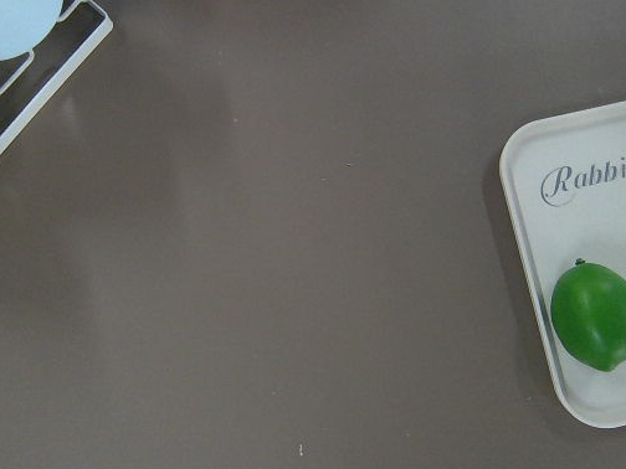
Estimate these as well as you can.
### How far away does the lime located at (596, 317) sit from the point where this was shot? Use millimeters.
The lime located at (596, 317) sits about 377 millimeters away.

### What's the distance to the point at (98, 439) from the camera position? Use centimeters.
The camera is 40.0 centimeters from the point at (98, 439).

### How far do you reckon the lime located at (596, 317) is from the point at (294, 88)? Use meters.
The distance is about 0.260 meters.

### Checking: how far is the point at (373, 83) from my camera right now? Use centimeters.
Maybe 43.4 centimeters.

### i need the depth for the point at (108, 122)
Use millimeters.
The point at (108, 122) sits about 425 millimeters away.

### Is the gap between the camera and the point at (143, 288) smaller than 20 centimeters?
no

